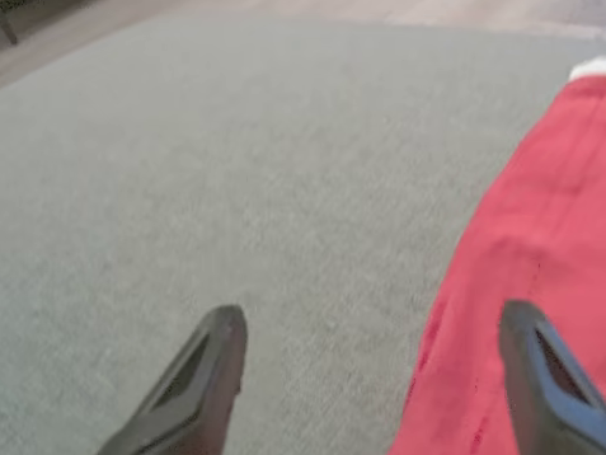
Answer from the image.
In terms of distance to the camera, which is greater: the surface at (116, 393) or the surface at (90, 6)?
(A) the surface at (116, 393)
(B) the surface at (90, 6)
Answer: B
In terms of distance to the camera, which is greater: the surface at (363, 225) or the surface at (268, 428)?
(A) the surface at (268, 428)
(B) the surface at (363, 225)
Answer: B
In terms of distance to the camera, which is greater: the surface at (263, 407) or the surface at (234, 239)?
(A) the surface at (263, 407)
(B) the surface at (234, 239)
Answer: B
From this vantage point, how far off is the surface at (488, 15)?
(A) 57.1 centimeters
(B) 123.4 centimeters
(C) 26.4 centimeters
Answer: B
